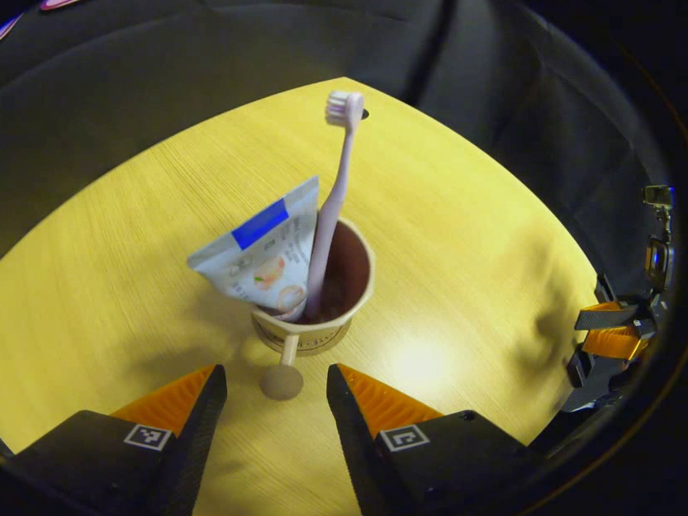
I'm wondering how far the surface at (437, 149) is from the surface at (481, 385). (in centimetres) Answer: Around 38.8 centimetres, point to point.
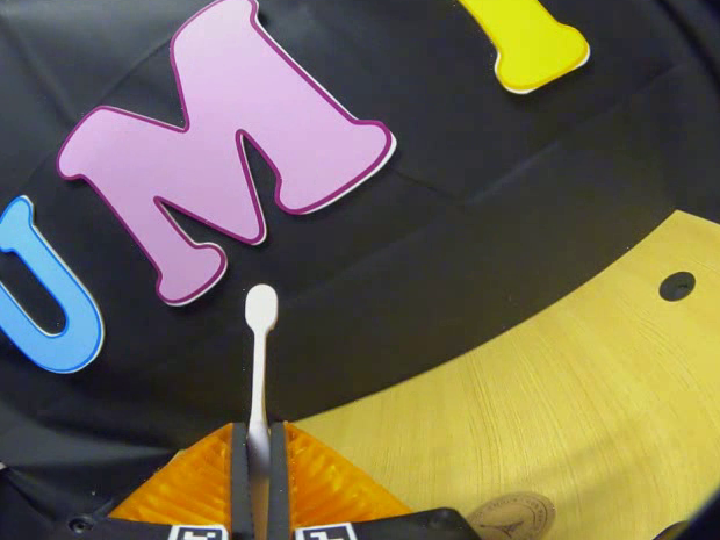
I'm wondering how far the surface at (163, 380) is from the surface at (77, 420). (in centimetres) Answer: Around 31.9 centimetres, point to point.
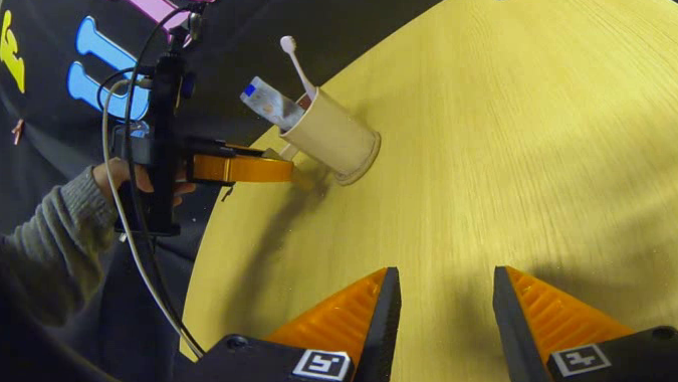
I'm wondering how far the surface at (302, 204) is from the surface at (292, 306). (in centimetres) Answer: Around 17.3 centimetres, point to point.
